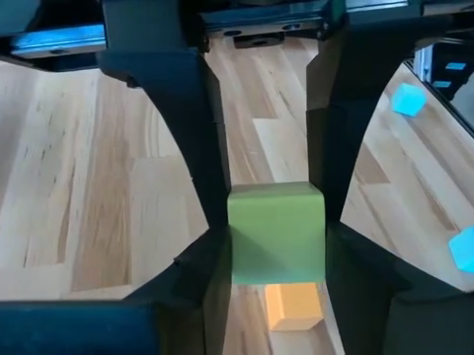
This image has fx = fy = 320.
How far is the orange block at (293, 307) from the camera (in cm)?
21.9
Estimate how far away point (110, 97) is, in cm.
33.7
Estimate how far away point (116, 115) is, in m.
0.320
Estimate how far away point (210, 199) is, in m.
0.109
